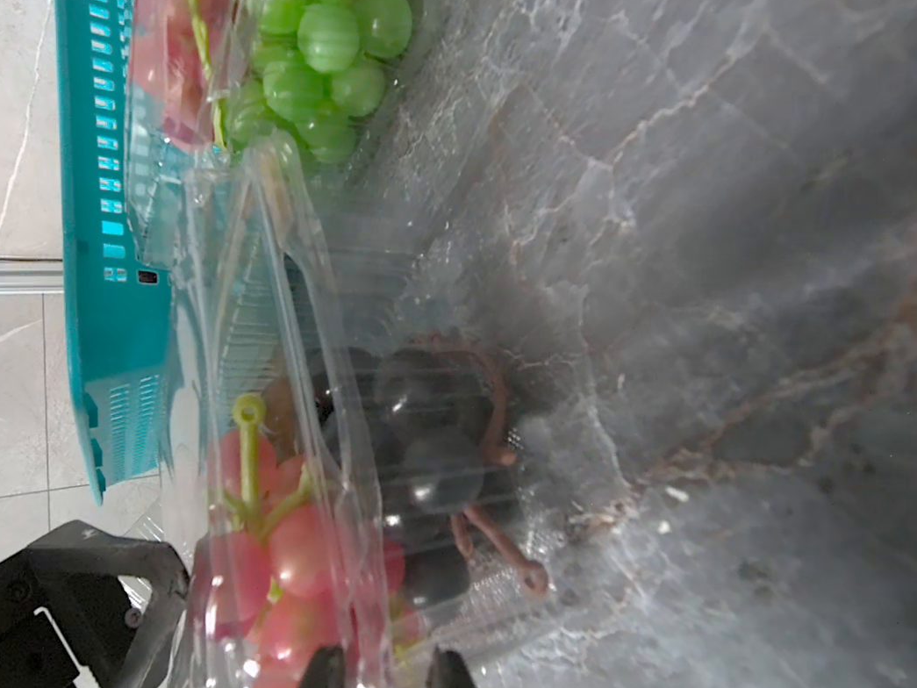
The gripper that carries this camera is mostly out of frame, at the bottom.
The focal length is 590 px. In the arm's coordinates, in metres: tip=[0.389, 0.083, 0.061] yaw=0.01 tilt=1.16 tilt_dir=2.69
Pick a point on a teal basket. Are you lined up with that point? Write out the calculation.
Teal basket: pixel (113, 288)
Where the gripper would land if lowered straight down: (639, 606)
Offset right in the image ≈ -0.200 m
Offset up in the image ≈ 0.063 m
Image right, in the arm's axes = (cos(yaw), sin(yaw)) = (cos(0.01), sin(0.01)) = (1.000, 0.010)
Image up, in the arm's axes = (-sin(yaw), cos(yaw)) = (-0.010, 1.000)
Move = offset right * image right + offset up * image up = -0.200 * (1.000, 0.010) + 0.063 * (-0.010, 1.000) = (-0.201, 0.061) m
Target = tip + move = (0.389, 0.083) + (-0.201, 0.061) = (0.188, 0.144) m
Length of the move = sqrt((-0.201)^2 + 0.061^2) = 0.210 m
Lined up (within 0.02 m)? 0.210 >= 0.02, so no
